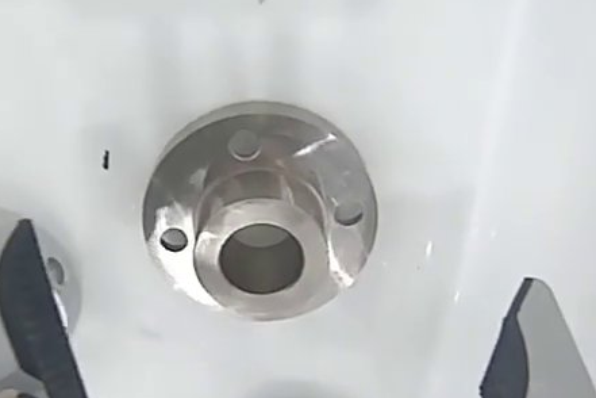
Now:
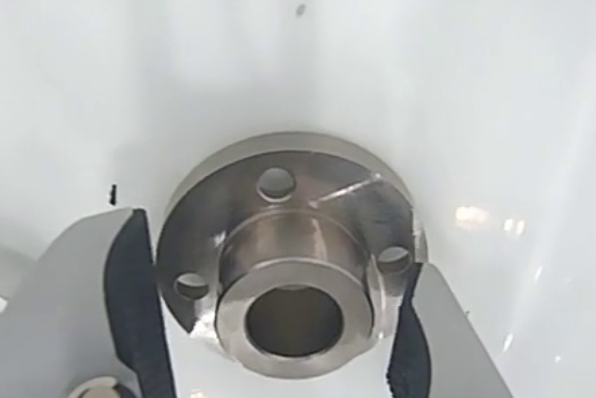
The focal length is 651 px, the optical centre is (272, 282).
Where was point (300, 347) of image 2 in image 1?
[268, 283]
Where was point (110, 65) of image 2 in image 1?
[104, 46]
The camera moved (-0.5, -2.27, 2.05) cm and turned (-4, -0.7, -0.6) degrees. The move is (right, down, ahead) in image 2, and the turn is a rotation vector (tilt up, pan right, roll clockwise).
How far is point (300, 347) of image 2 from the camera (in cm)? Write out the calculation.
Match in image 1: (268, 283)
Lens distortion: small
Without the rotation = (268, 283) rotated by (4, 0.7, 0.6) degrees = (276, 237)
Disparity in y = 237 − 347 = -110 px
Pixels from centre = 237 − 282 = -45 px
Depth = (focal length × move down − pixels from centre × move ahead) / disparity = (651 × (-2.27) − (-45) × 2.05) / (-110) = (-1477.77 − (-92.25)) / (-110) = -1385.52 / (-110) = 12.6 cm
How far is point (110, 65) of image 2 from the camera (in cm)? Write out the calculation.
Match in image 1: (104, 46)
Lens distortion: small
Without the rotation = (104, 46) rotated by (4, 0.7, 0.6) degrees = (111, -8)
Disparity in y = -8 − 65 = -73 px
Pixels from centre = -8 − 282 = -290 px
Depth = (focal length × move down − pixels from centre × move ahead) / disparity = (651 × (-2.27) − (-290) × 2.05) / (-73) = (-1477.77 − (-594.5)) / (-73) = -883.27 / (-73) = 12.1 cm
